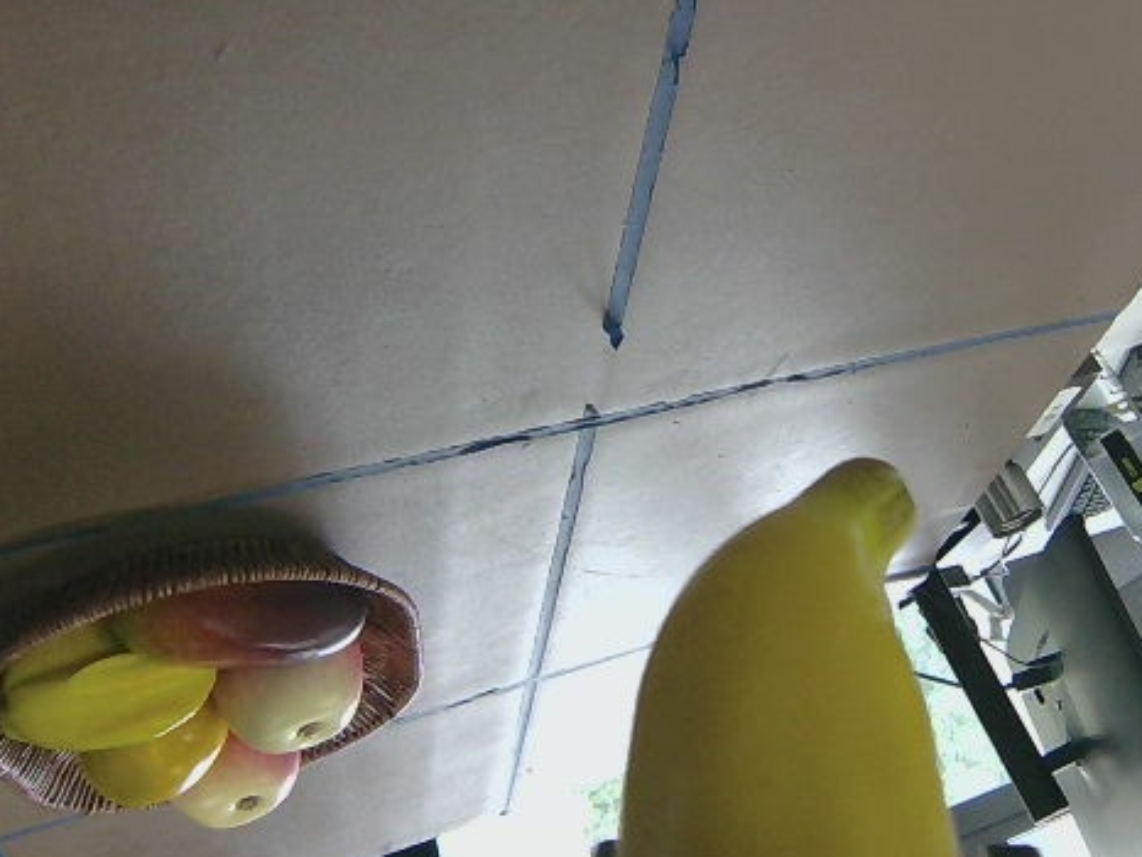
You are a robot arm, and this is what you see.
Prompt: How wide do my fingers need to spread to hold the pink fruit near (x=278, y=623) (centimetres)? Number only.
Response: 4.2

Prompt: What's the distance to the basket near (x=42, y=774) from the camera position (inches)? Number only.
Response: 25.4

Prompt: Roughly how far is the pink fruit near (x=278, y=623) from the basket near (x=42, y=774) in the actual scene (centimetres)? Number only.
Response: 20.4

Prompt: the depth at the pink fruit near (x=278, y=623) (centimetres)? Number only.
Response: 58.0

